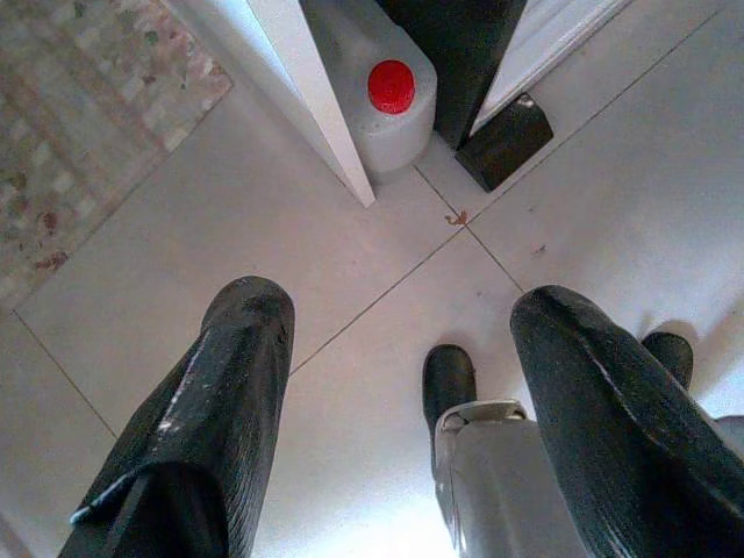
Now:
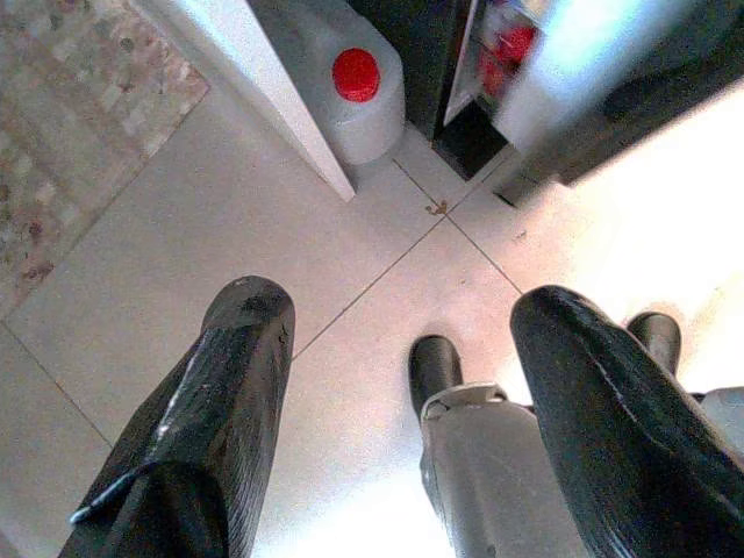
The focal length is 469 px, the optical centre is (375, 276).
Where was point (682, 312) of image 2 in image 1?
[696, 333]
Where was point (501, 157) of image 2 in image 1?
[524, 170]
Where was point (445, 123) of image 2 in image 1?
[471, 134]
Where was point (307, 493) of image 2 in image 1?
[313, 496]
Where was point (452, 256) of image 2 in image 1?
[470, 267]
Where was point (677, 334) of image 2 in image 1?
[689, 356]
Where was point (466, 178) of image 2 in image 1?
[488, 190]
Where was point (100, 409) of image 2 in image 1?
[109, 403]
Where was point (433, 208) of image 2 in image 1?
[452, 218]
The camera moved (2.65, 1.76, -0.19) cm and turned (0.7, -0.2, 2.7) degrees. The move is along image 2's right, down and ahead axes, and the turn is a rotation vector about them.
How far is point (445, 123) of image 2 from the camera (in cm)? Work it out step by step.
Same point in image 1: (471, 134)
Lens distortion: small
With the camera's turn undone = (471, 134) rotated by (-0.7, 0.2, -2.7) degrees = (466, 136)
Shift in x = 466 − 445 = 21 px
Pixels from centre = 466 − 375 = 91 px
Depth = (focal length × move right − pixels from centre × move ahead) / shift = (469 × 2.65 − 91 × (-0.19)) / 21 = (1242.85 − (-17.29)) / 21 = 1260.14 / 21 = 60.0 cm
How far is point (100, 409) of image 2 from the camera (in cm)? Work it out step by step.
Same point in image 1: (109, 403)
Lens distortion: small
With the camera's turn undone = (109, 403) rotated by (-0.7, 0.2, -2.7) degrees = (117, 421)
Shift in x = 117 − 100 = 17 px
Pixels from centre = 117 − 375 = -258 px
Depth = (focal length × move right − pixels from centre × move ahead) / shift = (469 × 2.65 − (-258) × (-0.19)) / 17 = (1242.85 − 49.02) / 17 = 1193.83 / 17 = 70.2 cm
